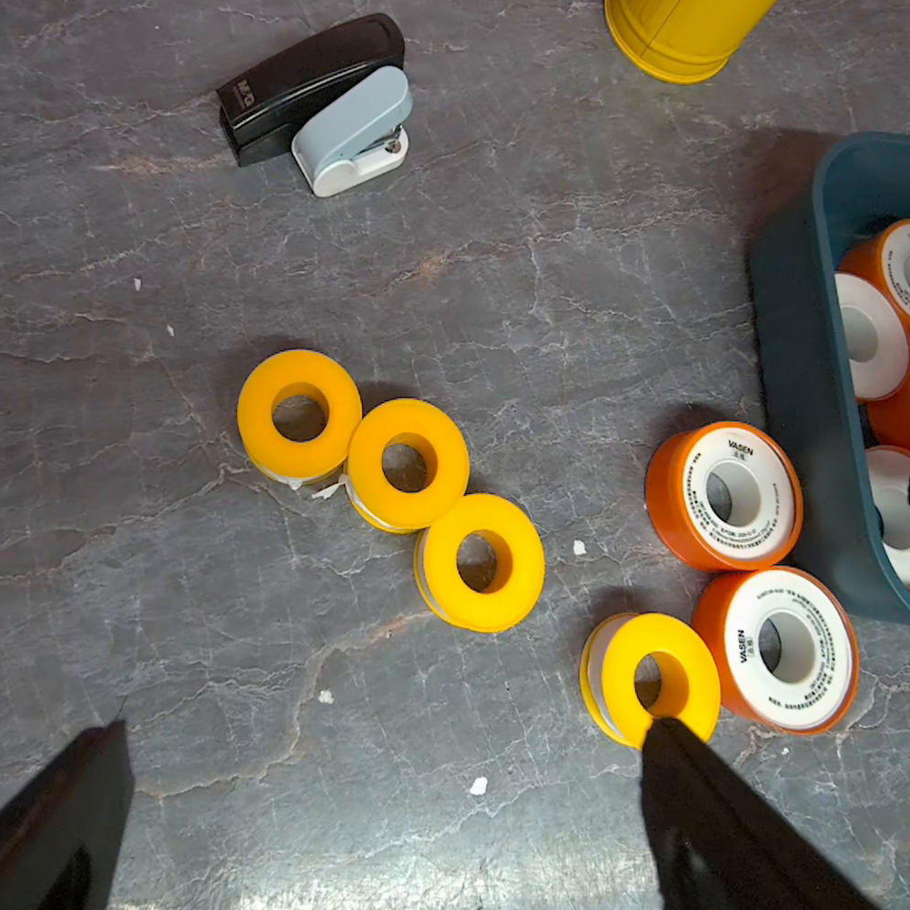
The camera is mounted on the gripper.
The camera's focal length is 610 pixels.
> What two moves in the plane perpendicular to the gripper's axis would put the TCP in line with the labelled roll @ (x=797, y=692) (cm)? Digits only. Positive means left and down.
[-19.8, 15.7]
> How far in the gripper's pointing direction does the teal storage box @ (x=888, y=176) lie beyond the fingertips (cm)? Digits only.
30.2
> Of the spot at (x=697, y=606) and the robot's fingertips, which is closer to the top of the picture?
the spot at (x=697, y=606)
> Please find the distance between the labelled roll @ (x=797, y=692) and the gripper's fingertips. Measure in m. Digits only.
0.288
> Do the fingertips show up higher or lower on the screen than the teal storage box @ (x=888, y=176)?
lower
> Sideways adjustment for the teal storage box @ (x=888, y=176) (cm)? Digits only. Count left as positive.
-28.8
